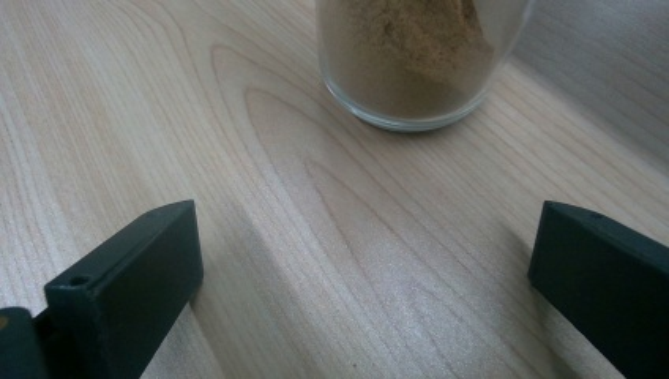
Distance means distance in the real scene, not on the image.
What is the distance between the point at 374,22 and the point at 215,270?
0.08 m

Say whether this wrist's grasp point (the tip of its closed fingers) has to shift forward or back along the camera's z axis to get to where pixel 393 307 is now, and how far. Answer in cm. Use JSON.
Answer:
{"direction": "back", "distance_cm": 2.3}

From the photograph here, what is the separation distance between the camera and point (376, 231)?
0.10m

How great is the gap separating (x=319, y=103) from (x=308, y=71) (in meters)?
0.02

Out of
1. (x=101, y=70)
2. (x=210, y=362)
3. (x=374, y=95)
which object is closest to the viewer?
(x=210, y=362)

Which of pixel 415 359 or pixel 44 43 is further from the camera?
pixel 44 43

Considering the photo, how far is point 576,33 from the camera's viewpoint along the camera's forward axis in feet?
0.45

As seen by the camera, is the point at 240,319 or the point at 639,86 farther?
the point at 639,86

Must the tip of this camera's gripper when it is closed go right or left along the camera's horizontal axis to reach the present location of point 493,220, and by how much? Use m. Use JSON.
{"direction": "right", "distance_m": 0.038}

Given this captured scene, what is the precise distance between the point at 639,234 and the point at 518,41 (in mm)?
97

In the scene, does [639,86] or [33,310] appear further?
[639,86]

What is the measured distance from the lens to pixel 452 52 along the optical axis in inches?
3.46

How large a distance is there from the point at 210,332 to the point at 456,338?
63 millimetres

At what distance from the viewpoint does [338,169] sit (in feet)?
0.36

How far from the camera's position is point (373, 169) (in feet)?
0.36

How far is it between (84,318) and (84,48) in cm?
12.8

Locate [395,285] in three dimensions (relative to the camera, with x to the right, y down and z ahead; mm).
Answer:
(17, 26, 92)

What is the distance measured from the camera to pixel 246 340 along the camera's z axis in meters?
0.09

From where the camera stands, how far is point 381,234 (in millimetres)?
99

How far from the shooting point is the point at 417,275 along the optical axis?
0.306ft

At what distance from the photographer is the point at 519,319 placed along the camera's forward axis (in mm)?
88

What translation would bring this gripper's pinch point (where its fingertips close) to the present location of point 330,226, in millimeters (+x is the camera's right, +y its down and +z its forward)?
(-10, 4, -12)

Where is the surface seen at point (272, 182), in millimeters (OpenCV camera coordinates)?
(-19, -2, 106)

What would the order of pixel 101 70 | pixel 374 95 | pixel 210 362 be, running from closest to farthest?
1. pixel 210 362
2. pixel 374 95
3. pixel 101 70

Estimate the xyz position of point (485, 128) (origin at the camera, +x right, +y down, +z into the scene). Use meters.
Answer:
(0.051, -0.020, 0.116)

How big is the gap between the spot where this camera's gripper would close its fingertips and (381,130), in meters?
0.03

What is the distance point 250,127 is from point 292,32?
0.159 feet
